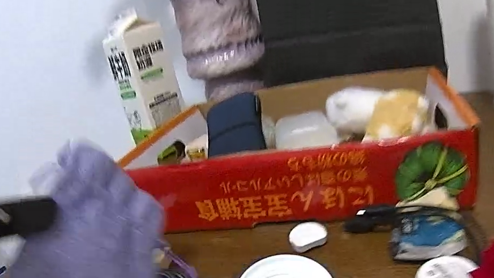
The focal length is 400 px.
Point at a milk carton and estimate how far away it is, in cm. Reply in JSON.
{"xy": [142, 75], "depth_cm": 52.8}
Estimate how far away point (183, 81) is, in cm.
69.8
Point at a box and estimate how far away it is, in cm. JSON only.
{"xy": [338, 183], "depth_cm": 30.3}
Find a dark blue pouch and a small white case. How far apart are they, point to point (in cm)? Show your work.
Dark blue pouch: at (233, 124), depth ≈ 43.3 cm
Small white case: at (309, 235), depth ≈ 29.7 cm
Difference across the image ≈ 13.2 cm
Depth difference = 43.3 − 29.7 = 13.6 cm
Total distance = √(difference across the image² + depth difference²) = √(13.2² + 13.6²) = 19.0 cm
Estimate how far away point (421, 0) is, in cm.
44.4
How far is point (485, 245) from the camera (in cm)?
25.6
